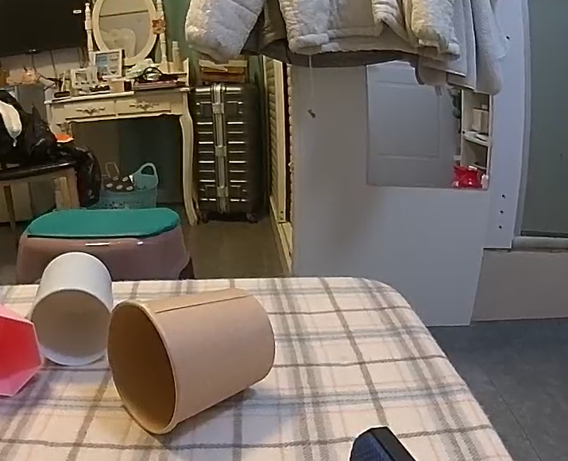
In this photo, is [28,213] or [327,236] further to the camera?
[28,213]

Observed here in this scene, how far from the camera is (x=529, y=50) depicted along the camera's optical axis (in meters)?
1.344

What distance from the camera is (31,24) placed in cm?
248.8

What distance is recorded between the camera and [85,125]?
2.505 metres

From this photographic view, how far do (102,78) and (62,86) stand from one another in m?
0.240

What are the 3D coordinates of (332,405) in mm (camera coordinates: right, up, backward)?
(39, -122, -334)

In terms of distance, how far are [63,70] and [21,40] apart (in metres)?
0.342

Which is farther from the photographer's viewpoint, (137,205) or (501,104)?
(137,205)

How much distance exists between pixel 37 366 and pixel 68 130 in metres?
2.377

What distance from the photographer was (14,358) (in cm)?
31.7

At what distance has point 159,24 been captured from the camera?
2.538 m

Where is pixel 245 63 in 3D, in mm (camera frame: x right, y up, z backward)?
(-161, 845, -2379)

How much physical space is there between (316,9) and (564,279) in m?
1.242

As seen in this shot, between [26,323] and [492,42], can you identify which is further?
[492,42]

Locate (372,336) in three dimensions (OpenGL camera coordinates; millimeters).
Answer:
(82, -92, -429)

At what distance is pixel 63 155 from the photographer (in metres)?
1.860

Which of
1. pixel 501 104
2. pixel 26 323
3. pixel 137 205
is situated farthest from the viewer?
pixel 137 205

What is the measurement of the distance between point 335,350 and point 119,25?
104.54 inches

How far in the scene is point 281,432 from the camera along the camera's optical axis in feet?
1.000

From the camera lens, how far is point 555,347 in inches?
55.96

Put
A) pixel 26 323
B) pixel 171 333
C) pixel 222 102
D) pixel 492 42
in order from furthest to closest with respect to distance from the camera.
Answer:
pixel 222 102, pixel 492 42, pixel 26 323, pixel 171 333

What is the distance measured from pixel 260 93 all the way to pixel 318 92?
1300mm

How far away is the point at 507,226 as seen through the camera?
149.2 cm
